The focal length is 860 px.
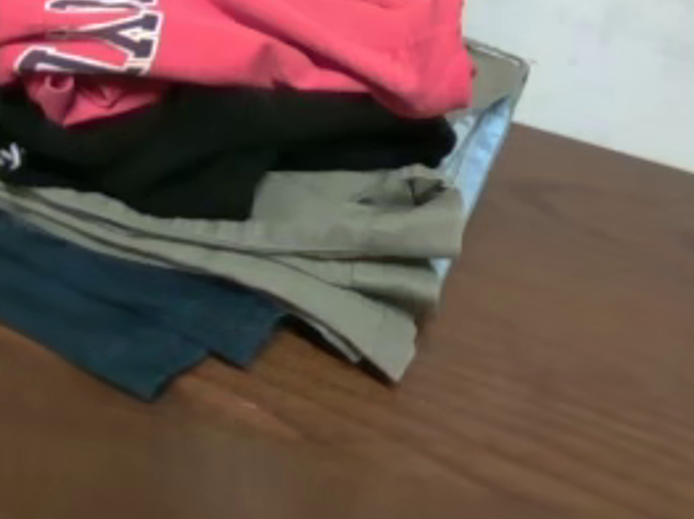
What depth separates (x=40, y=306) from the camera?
338 millimetres

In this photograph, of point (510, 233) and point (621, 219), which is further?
point (621, 219)

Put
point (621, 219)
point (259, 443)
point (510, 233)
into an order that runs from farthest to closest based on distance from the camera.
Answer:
point (621, 219)
point (510, 233)
point (259, 443)

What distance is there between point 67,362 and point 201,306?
0.055 metres

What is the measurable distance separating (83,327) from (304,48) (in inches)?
5.65

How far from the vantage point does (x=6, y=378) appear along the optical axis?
1.037 ft

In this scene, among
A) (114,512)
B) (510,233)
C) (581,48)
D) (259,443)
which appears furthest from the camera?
(581,48)

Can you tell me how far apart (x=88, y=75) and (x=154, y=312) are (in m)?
0.097

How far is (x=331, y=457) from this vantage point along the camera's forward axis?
0.323m

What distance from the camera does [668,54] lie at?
0.563 metres

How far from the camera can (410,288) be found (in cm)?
35.1

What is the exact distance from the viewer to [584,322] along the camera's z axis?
1.416 feet

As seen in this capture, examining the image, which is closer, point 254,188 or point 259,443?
point 259,443

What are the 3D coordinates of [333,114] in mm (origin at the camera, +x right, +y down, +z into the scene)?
(-6, -61, 355)

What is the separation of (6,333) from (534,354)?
0.230 m

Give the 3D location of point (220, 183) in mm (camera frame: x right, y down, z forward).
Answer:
(-51, -31, 342)

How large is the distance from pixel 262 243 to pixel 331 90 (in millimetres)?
71

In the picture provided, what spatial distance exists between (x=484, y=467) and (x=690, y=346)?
0.526ft

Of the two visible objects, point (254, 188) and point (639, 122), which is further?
point (639, 122)

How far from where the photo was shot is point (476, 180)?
16.63 inches

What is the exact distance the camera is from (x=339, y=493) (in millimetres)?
310

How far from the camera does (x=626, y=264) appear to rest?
487 mm

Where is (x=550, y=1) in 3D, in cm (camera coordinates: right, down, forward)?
(13.3, -17.0, 55.6)
